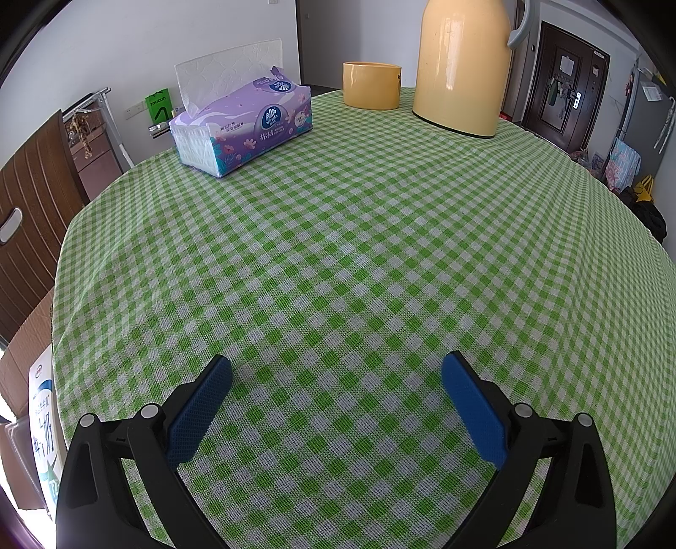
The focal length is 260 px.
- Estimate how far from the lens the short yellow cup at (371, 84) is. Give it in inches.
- ~11 in
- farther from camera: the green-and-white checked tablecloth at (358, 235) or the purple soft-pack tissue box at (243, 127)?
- the purple soft-pack tissue box
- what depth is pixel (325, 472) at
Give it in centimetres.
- ~9 cm
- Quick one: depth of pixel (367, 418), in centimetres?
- ~10 cm
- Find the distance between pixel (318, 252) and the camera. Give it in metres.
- ~0.16 m
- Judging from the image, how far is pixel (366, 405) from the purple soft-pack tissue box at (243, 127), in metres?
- ~0.23 m
